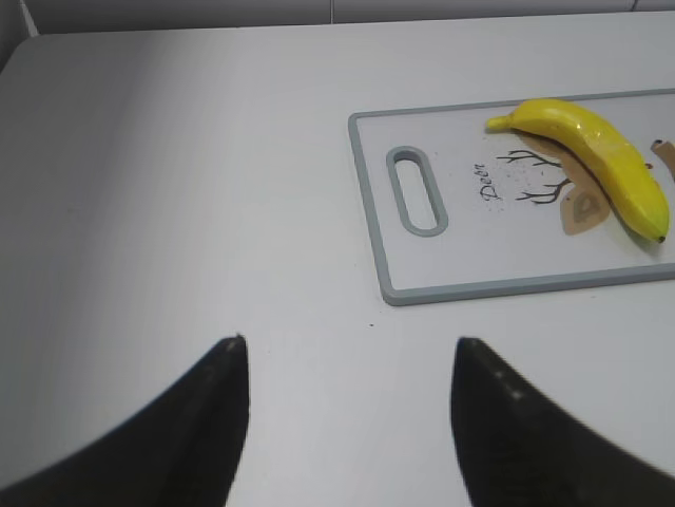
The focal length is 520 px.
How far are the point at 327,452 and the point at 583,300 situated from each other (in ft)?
0.74

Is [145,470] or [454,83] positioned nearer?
[145,470]

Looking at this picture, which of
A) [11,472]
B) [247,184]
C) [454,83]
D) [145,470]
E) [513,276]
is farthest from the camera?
[454,83]

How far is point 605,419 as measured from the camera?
1.112 feet

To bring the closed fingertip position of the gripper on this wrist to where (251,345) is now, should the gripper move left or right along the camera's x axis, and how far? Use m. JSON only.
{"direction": "left", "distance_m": 0.066}

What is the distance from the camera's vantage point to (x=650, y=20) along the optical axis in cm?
65.5

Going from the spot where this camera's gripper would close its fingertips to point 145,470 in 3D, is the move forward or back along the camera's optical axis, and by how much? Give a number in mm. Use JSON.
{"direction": "back", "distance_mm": 52}

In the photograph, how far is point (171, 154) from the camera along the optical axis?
0.50 metres

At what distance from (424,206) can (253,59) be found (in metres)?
0.29

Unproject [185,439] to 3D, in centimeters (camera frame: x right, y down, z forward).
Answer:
(-2.3, 3.0, 7.7)

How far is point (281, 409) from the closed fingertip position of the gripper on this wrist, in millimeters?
241

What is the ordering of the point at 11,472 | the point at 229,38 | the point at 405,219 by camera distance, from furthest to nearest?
the point at 229,38 → the point at 405,219 → the point at 11,472

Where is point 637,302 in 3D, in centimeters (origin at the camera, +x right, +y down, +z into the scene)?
(22.6, 4.9, 39.7)

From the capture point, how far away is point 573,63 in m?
0.59

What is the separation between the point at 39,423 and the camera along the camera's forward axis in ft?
1.10

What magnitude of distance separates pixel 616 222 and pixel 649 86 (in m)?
0.23

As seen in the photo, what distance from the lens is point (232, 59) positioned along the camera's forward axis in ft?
1.98

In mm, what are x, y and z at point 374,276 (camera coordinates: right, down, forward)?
(27, 30, 411)

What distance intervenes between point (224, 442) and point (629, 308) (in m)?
0.38

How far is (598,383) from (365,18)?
520 mm

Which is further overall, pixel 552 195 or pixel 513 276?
pixel 552 195

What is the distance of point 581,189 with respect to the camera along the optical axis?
46.1 cm

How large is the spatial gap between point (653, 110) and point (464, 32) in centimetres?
23.2

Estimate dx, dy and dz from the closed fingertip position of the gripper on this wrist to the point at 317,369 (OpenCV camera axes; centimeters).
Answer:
(-1.8, 5.9, 24.1)

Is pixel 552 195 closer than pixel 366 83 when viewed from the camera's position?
Yes

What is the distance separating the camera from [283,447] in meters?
0.33

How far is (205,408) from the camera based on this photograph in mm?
88
